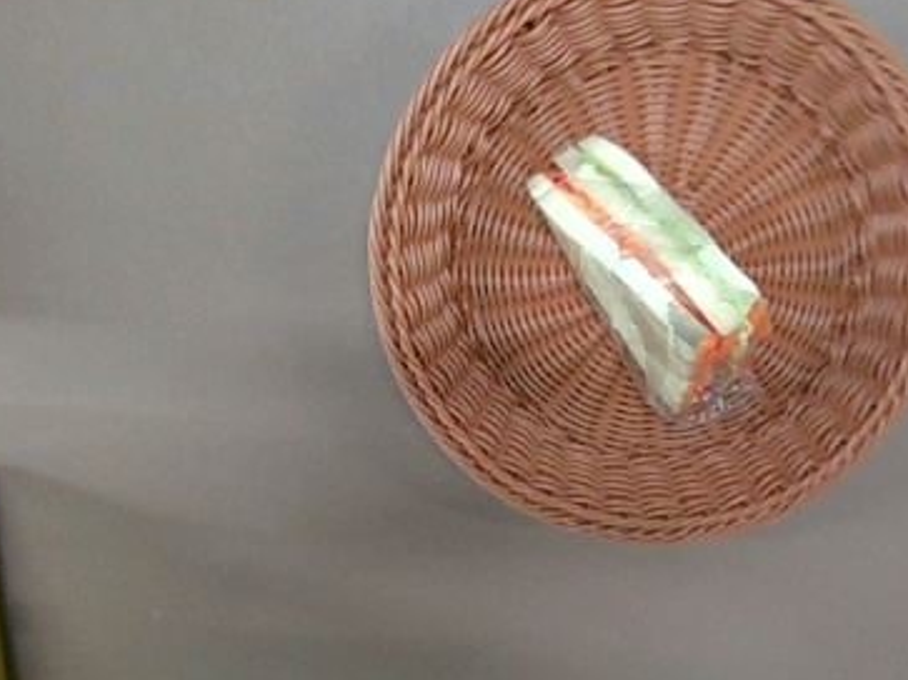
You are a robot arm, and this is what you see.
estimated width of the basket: 0.29 m
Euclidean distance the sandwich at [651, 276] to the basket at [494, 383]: 0.14 m
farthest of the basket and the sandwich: the basket
